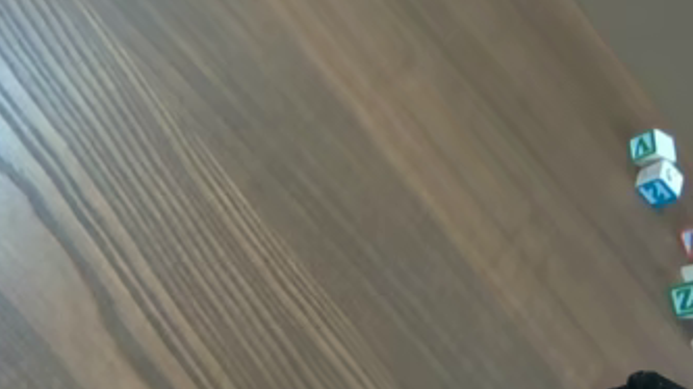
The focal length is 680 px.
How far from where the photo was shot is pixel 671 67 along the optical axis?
74.9cm

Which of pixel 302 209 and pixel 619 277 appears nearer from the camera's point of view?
pixel 302 209

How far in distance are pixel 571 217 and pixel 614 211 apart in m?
0.069

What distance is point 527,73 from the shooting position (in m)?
0.660

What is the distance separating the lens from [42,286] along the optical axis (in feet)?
1.134

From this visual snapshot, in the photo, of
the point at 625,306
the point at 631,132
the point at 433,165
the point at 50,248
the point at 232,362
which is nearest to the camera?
the point at 50,248

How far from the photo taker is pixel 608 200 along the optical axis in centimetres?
66.2

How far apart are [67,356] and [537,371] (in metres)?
0.349

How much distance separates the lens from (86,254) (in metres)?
0.364

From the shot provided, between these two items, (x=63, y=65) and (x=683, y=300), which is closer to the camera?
(x=63, y=65)

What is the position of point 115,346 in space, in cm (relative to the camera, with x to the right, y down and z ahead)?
(-12.5, 8.2, 35.8)

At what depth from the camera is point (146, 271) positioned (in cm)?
38.1

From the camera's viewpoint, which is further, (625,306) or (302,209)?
(625,306)

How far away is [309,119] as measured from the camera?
1.595ft

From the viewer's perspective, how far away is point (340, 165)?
19.22 inches

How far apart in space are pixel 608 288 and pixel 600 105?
203mm

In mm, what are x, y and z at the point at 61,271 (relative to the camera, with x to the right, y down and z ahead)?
(-154, 41, 354)

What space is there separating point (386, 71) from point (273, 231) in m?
0.184

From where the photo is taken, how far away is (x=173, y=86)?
0.431 m

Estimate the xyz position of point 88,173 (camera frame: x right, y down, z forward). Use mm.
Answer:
(-150, -12, 380)

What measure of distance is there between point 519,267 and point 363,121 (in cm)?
17.6

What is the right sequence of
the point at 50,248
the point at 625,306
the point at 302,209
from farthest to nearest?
the point at 625,306, the point at 302,209, the point at 50,248

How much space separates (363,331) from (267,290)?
7.4 centimetres
